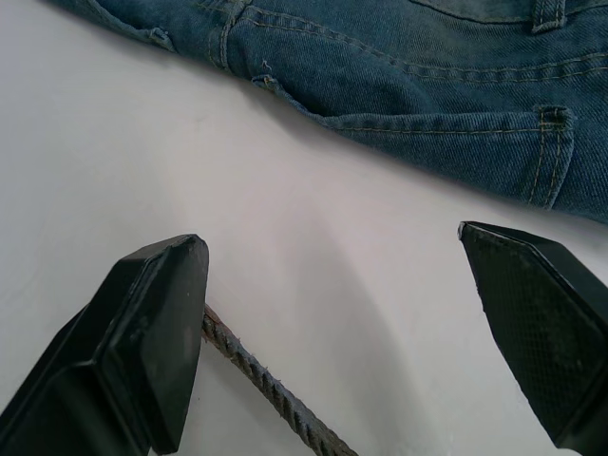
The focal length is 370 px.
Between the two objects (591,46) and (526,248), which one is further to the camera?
(591,46)

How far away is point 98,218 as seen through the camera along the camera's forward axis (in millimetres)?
166

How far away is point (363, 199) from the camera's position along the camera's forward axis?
17.5 centimetres

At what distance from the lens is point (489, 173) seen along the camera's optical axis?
162 millimetres

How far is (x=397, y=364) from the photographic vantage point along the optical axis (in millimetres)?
134

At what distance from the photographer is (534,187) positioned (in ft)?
0.520

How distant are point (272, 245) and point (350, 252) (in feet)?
0.110

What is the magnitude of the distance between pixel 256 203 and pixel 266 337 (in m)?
0.063

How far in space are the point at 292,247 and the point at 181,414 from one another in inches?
3.71

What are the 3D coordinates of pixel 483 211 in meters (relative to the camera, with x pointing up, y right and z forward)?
(0.005, 0.081, 0.169)

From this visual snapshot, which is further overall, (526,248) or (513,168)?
(513,168)

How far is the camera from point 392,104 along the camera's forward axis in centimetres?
17.6

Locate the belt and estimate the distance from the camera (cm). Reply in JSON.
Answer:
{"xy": [276, 393], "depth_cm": 11.8}

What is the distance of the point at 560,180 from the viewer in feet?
0.501

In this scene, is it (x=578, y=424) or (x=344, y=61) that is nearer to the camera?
(x=578, y=424)

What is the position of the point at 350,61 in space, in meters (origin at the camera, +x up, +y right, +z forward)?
(0.078, 0.022, 0.181)

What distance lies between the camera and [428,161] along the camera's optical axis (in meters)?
0.169
